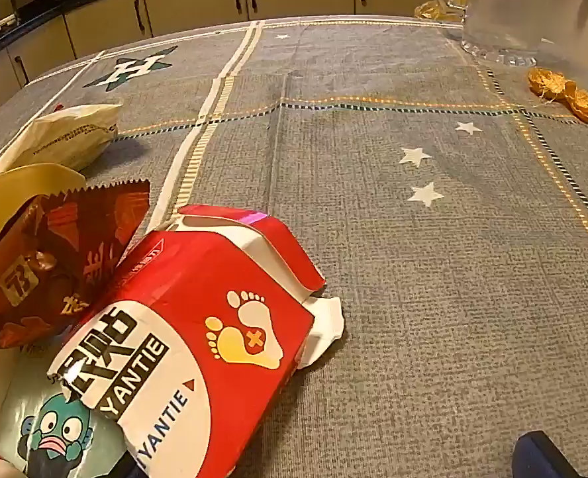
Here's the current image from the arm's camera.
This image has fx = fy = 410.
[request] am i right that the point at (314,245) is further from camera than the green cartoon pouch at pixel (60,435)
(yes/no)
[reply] Yes
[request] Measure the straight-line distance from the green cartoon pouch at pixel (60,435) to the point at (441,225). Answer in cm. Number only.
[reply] 16.1
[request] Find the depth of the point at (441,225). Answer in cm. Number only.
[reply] 16.4
